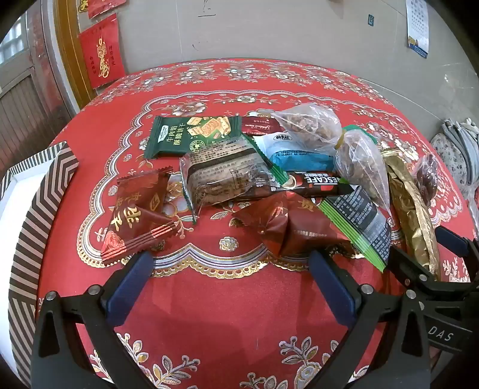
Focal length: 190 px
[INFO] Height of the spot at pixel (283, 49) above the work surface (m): 0.04
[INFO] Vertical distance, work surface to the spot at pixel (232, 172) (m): 0.03
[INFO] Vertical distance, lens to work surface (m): 0.12
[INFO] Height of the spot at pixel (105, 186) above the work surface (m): 0.00
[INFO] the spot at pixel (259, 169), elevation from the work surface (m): 0.03
